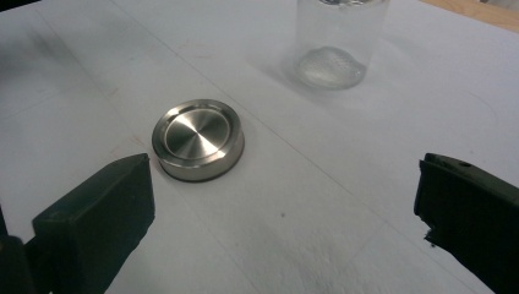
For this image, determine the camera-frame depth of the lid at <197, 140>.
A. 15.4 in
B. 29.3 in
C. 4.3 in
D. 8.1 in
D.
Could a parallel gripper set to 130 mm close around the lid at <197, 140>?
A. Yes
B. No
A.
